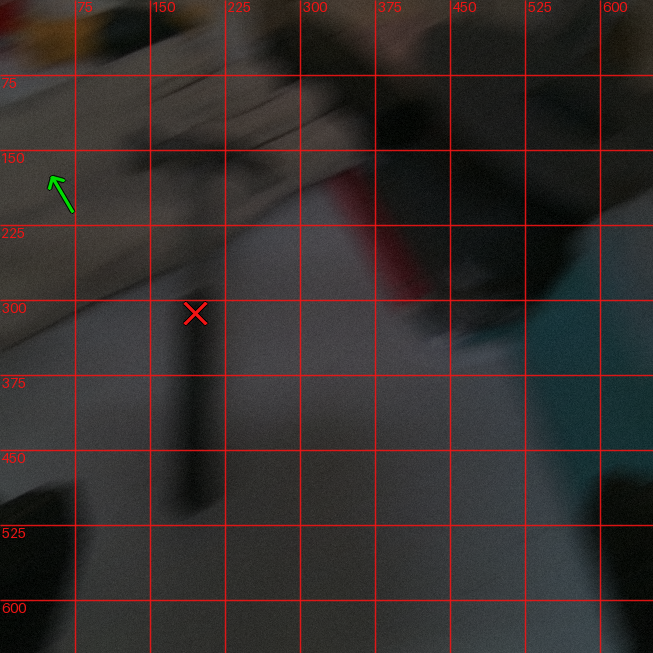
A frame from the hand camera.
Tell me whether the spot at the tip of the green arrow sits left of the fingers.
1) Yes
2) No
1
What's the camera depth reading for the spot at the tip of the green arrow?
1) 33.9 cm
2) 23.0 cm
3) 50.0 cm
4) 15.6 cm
2
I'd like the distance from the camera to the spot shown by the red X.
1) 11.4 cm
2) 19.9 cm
2
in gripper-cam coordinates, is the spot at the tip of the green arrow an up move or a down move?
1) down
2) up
2
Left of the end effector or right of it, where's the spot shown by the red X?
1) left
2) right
1
